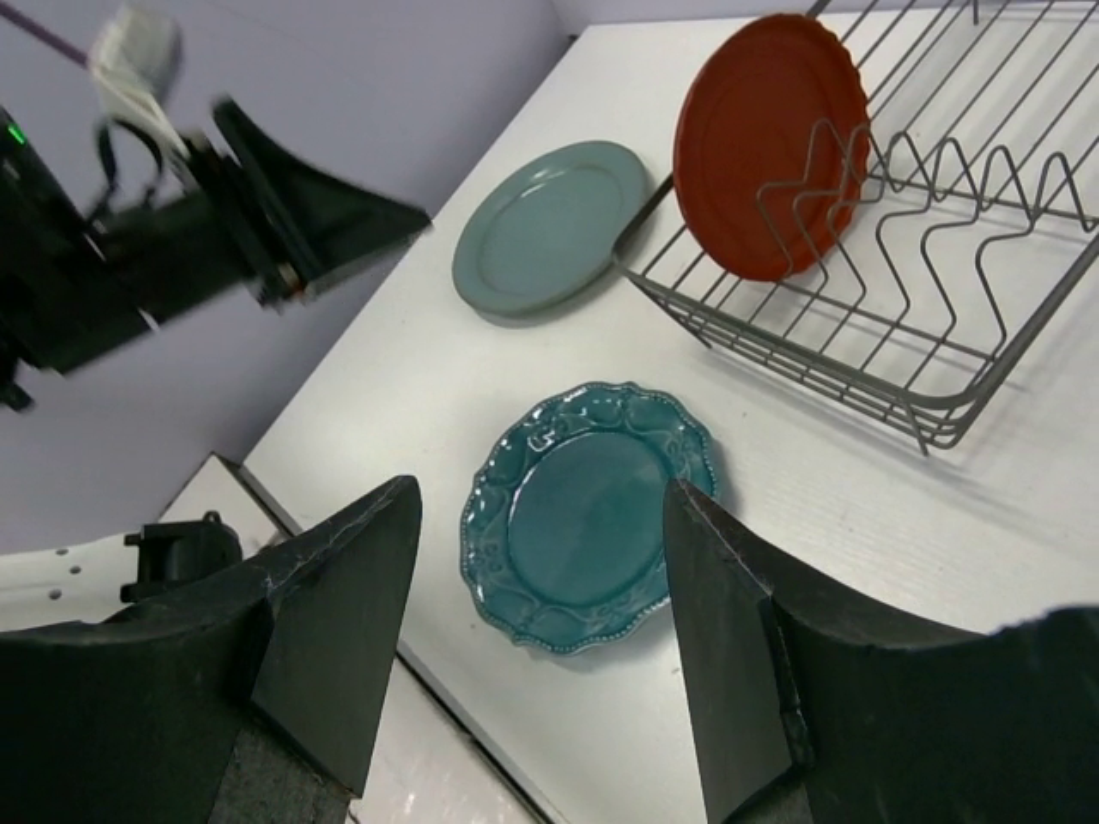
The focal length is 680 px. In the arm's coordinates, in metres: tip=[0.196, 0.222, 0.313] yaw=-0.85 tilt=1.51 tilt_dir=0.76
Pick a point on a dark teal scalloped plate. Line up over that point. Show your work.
Dark teal scalloped plate: pixel (562, 515)
Going straight down, the gripper lands at: (831, 727)
Offset right in the picture ≈ -0.158 m
Offset up in the picture ≈ 0.158 m
Picture right, in the arm's axes = (cos(yaw), sin(yaw)) = (cos(-0.85), sin(-0.85)) = (0.660, -0.751)
Picture up, in the arm's axes = (-sin(yaw), cos(yaw)) = (0.751, 0.660)
Move = offset right × picture right + offset up × picture up = -0.158 × (0.660, -0.751) + 0.158 × (0.751, 0.660) = (0.014, 0.223) m
New position = tip + move = (0.196, 0.222) + (0.014, 0.223) = (0.210, 0.445) m
Distance to move = √(0.014² + 0.223²) = 0.223 m
Lined up before moving (within 0.02 m)? 0.223 ≥ 0.02, so no
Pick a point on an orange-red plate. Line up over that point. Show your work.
Orange-red plate: pixel (780, 81)
Going straight down, the gripper lands at: (831, 727)
Offset right in the picture ≈ 0.076 m, after correcting for the viewing angle (in raw pixels, the point is left of the landing spot)
Offset up in the picture ≈ 0.378 m
Picture right, in the arm's axes = (cos(yaw), sin(yaw)) = (cos(-0.85), sin(-0.85)) = (0.660, -0.751)
Picture up, in the arm's axes = (-sin(yaw), cos(yaw)) = (0.751, 0.660)
Move = offset right × picture right + offset up × picture up = 0.076 × (0.660, -0.751) + 0.378 × (0.751, 0.660) = (0.334, 0.192) m
New position = tip + move = (0.196, 0.222) + (0.334, 0.192) = (0.530, 0.414) m
Distance to move = √(0.334² + 0.192²) = 0.385 m
Lined up before moving (within 0.02 m)? 0.385 ≥ 0.02, so no
